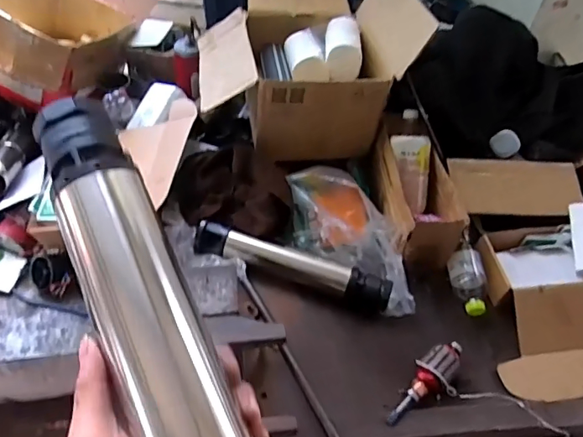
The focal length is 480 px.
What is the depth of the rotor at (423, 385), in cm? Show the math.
Endpoints: (458, 343), (388, 424)
Actual size ≈ 17.2 cm
Size in the image = sqrt((458 - 388)^2 + (424 - 343)^2) = 107 px
Distance from the camera = focal length * actual size / size in the image = 480 * 17.2 / 107 = 77.2 cm
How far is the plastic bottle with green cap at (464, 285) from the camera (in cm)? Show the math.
Endpoints: (460, 248), (477, 316)
Actual size ≈ 13.2 cm
Size in the image = sqrt((477 - 460)^2 + (316 - 248)^2) = 70 px
Distance from the camera = focal length * actual size / size in the image = 480 * 13.2 / 70 = 90.5 cm
